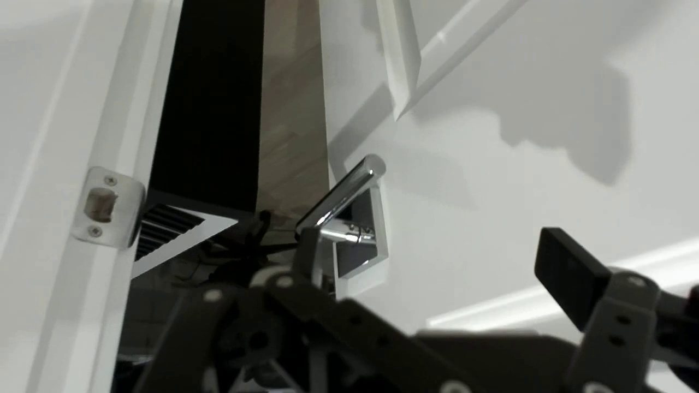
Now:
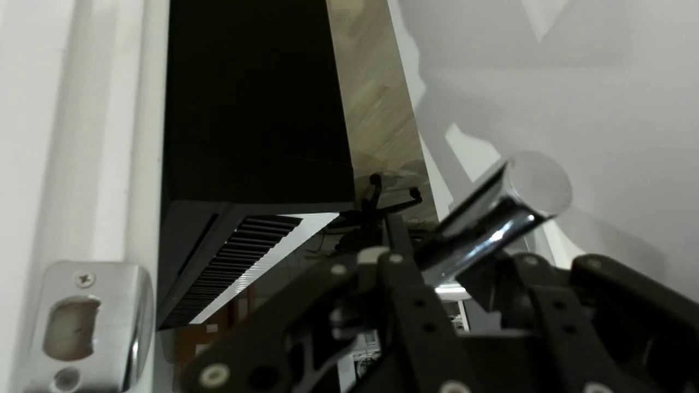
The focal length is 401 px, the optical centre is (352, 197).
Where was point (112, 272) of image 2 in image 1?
[126, 181]
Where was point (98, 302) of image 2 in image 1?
[116, 196]
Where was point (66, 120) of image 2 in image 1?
[112, 87]
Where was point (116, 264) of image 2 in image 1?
[129, 178]
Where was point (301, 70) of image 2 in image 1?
[233, 97]
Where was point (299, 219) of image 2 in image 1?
[201, 220]
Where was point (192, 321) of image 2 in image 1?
hidden
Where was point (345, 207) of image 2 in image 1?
[244, 218]
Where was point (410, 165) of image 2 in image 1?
[299, 209]
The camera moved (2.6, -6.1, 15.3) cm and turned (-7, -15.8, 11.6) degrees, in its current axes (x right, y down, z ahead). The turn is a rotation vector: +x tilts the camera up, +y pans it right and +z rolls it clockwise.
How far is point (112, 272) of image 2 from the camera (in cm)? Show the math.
Match in image 1: (126, 181)
Lens distortion: small
With the camera's turn undone = (126, 181) rotated by (7, 15.8, -11.6) degrees = (250, 167)
Shift in x = 250 − 112 = 138 px
Pixels from centre = 250 − 352 = -102 px
Depth = (focal length × move right − pixels from centre × move ahead) ÷ shift = (401 × 2.6 − (-102) × 15.3) ÷ 138 = (1042.6 − (-1560.6)) ÷ 138 = 2603.2 ÷ 138 = 18.9 cm
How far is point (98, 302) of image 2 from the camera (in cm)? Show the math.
Match in image 1: (116, 196)
Lens distortion: small
With the camera's turn undone = (116, 196) rotated by (7, 15.8, -11.6) degrees = (246, 182)
Shift in x = 246 − 98 = 148 px
Pixels from centre = 246 − 352 = -106 px
Depth = (focal length × move right − pixels from centre × move ahead) ÷ shift = (401 × 2.6 − (-106) × 15.3) ÷ 148 = (1042.6 − (-1621.8)) ÷ 148 = 2664.4 ÷ 148 = 18.0 cm
